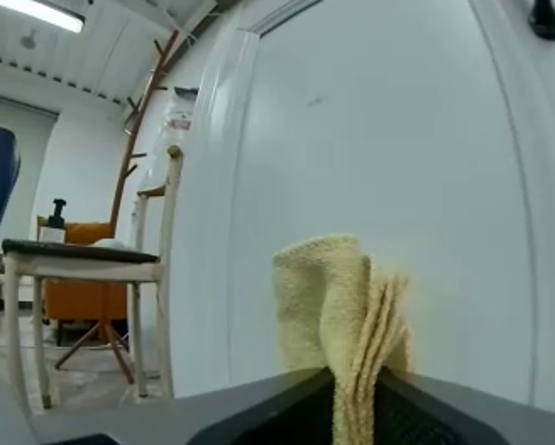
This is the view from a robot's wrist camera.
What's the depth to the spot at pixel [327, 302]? Around 4.2 in.
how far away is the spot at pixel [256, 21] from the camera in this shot Around 10.4 in.
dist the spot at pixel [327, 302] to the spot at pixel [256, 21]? Around 12.3 in.
